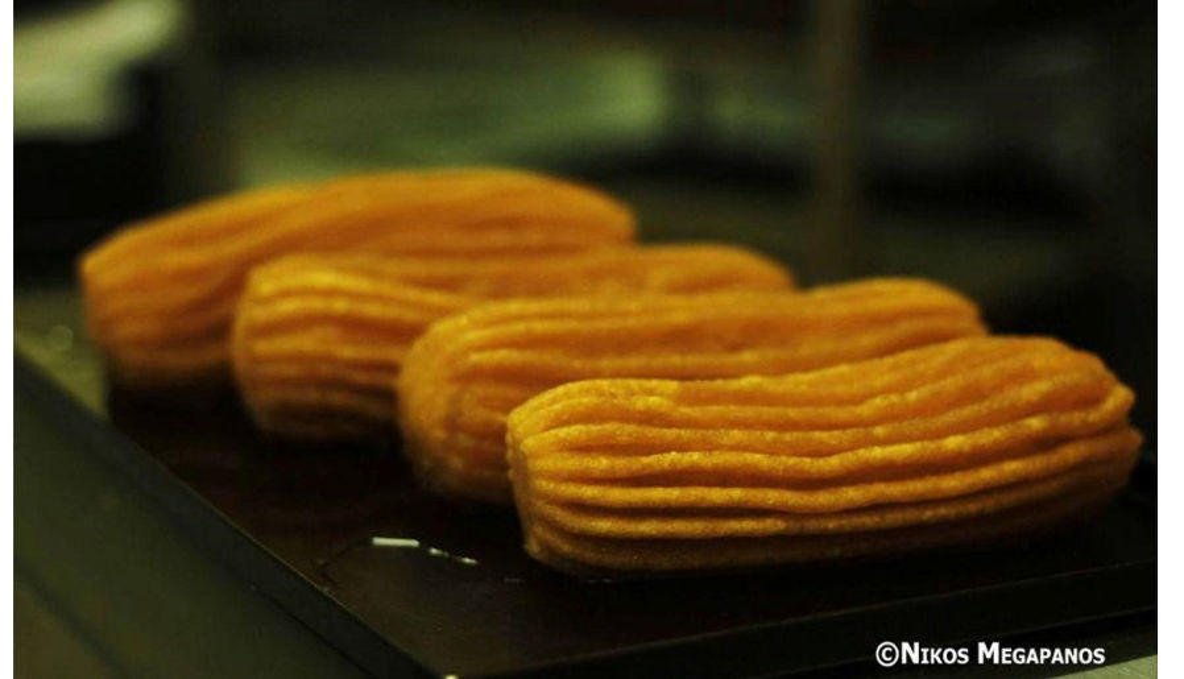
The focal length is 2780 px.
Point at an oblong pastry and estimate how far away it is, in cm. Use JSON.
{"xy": [818, 458], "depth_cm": 53.6}
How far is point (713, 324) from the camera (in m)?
0.593
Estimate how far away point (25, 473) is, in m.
0.724
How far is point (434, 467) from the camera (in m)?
0.588
